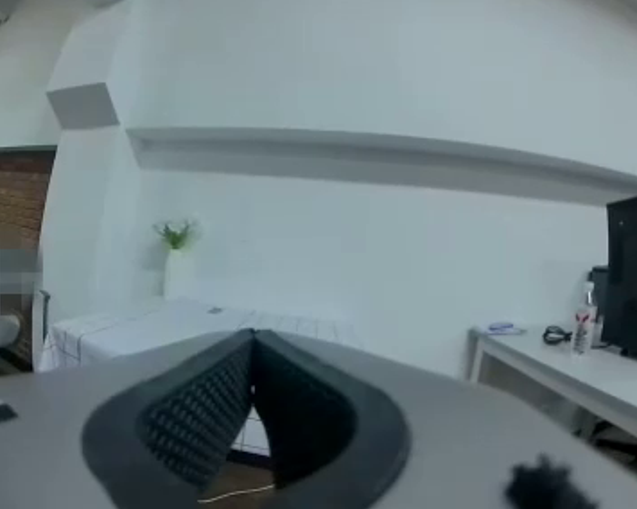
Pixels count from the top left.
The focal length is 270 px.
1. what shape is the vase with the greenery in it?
tall and narrow
2. How far is the surface at [164, 239] from me, looking through this camera?
99.7 cm
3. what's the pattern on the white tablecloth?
a grid of thin dark lines
4. Would you say the surface at [122, 124] or the surface at [487, 296] is farther from the camera?
The surface at [487, 296]
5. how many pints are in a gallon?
there are 8 pints in a gallon.
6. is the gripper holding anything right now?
no, there's nothing between its fingers.
7. Report the depth value at the small plant near [169, 235].
99.3 cm
